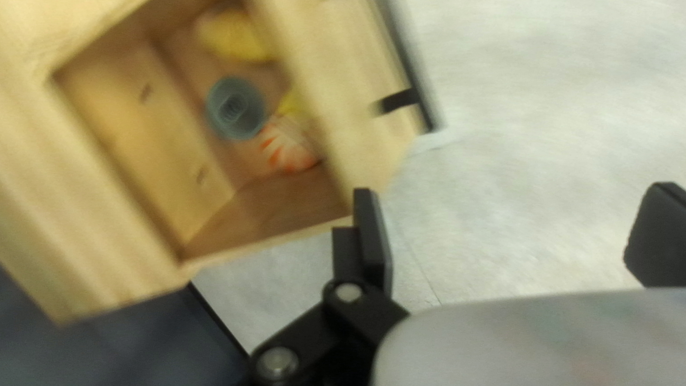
What's the 3D distance the pale wooden drawer at 334,98 to the round blue-grey cup at 234,108? Round it.
7 inches
Depth-wise, which is further back, the pale wooden drawer at 334,98 or the spot at pixel 366,315?
the pale wooden drawer at 334,98
Does the round blue-grey cup at 234,108 appear deeper in the image than the spot at pixel 526,363?
yes
For this image, determine the depth of the black bar handle at 402,47. Round it.
11 inches
For the spot at pixel 110,341 and the spot at pixel 66,251, how much farther from the camera is the first? Round it.
10 inches
Is the spot at pixel 593,262 less than 20 inches from the camera?
yes
How far back from the spot at pixel 120,43 is the spot at pixel 445,198 along the optical axis? Round it.
3 inches
